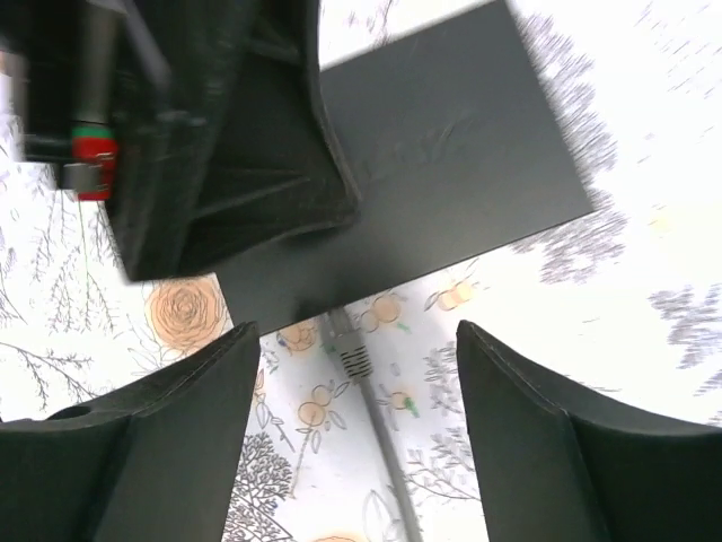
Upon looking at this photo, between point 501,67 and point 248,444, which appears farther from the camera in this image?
point 248,444

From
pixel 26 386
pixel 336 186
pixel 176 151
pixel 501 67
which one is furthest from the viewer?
pixel 26 386

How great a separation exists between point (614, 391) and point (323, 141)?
16.9 cm

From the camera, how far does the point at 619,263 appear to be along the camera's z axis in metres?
0.199

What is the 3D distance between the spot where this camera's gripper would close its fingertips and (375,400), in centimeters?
7.1

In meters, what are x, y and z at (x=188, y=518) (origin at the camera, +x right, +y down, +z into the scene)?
(-0.035, 0.050, 0.090)

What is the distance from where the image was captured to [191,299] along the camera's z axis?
219 millimetres

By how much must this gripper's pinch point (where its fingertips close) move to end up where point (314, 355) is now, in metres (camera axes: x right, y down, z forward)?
(-0.021, 0.019, 0.062)

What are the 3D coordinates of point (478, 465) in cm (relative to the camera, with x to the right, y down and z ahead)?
(3.3, 5.3, 12.2)

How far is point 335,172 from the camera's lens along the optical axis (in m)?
0.145

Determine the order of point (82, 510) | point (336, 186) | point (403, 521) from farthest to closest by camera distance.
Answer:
point (403, 521) > point (336, 186) > point (82, 510)

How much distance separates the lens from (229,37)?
0.076 metres

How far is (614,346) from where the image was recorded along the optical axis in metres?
0.198

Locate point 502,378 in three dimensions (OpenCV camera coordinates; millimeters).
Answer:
(32, 23, 101)

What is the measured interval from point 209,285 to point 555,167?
0.545 ft

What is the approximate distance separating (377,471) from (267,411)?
0.193 ft

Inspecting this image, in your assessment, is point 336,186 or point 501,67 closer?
point 336,186

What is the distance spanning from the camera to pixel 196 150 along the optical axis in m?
0.090

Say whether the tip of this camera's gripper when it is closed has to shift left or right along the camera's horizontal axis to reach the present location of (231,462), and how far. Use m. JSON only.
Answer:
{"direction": "left", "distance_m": 0.034}

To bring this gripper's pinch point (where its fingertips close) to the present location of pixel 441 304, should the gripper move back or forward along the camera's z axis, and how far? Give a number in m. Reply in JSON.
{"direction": "forward", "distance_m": 0.057}

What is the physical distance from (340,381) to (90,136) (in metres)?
0.144

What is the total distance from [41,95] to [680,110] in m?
0.242

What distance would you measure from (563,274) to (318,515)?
0.525ft

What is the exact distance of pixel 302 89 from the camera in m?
0.108

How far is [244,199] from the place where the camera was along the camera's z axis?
12.8cm

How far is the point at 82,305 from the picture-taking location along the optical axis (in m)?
0.224
